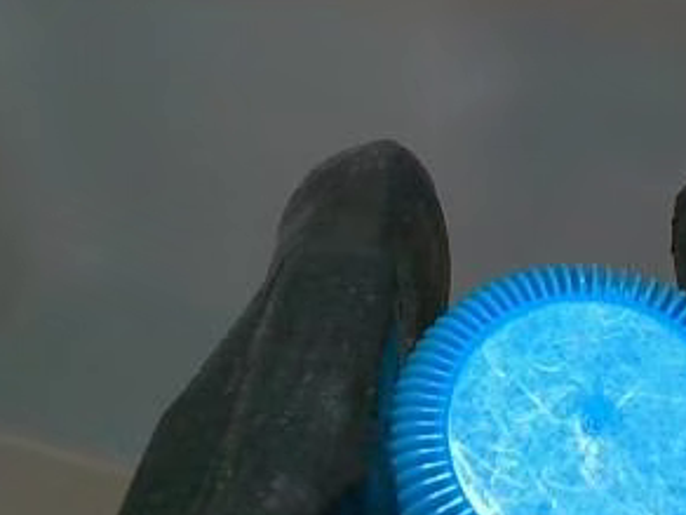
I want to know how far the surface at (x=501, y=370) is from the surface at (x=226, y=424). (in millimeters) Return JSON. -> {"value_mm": 21}
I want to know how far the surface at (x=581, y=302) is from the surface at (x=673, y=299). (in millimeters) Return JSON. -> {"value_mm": 8}
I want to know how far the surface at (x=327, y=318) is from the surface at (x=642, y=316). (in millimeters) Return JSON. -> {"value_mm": 24}
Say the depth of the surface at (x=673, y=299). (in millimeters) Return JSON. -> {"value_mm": 74}
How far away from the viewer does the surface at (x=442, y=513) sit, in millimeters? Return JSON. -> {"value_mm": 68}
